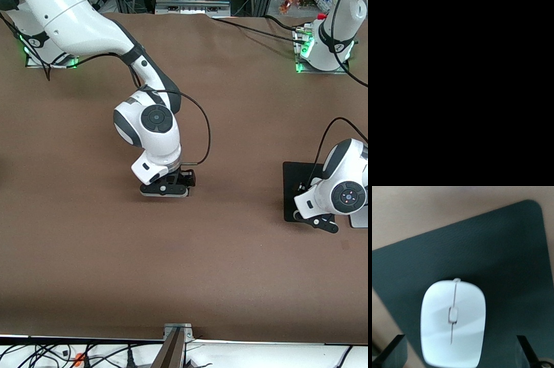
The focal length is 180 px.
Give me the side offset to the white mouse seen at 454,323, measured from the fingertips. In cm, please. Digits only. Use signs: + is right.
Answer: -0.7
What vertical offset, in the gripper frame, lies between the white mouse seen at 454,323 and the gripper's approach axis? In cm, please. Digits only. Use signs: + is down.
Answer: -1.3
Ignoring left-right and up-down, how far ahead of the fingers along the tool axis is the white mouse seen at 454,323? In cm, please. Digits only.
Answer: 0.5
